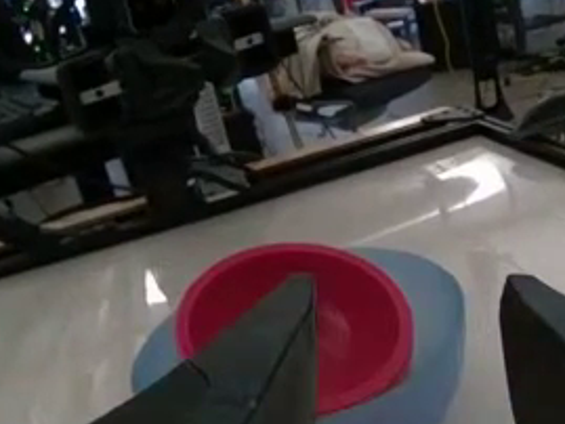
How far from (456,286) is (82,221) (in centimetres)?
54.0

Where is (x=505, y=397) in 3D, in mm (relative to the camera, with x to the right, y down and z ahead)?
(119, 99, 358)

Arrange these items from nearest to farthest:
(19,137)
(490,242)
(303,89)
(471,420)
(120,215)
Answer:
(471,420) → (490,242) → (120,215) → (19,137) → (303,89)

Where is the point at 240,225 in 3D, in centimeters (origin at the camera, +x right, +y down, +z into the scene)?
(-4.2, 1.3, 71.1)

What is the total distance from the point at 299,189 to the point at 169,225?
14.9cm

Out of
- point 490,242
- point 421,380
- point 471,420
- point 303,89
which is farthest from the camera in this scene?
point 303,89

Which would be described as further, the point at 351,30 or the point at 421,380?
the point at 351,30

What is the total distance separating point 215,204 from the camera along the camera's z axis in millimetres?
762

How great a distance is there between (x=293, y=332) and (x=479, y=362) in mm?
336

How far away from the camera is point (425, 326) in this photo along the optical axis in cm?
34.7

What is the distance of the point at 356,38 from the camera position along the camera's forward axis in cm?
249.8

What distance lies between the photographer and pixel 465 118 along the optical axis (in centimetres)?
83.0

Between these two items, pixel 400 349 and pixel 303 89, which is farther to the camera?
pixel 303 89

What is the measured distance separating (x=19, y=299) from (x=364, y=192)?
1.156 feet

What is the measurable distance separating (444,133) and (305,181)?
0.18 meters

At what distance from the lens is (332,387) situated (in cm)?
31.5

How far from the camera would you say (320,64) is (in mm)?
2468

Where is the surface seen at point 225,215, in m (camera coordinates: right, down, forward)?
(-0.060, 0.003, 0.751)

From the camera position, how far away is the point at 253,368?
0.07 m

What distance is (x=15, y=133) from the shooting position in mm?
1113

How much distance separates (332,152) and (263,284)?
46.7cm

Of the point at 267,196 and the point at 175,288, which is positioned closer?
the point at 175,288

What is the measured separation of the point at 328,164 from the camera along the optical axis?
2.604 feet
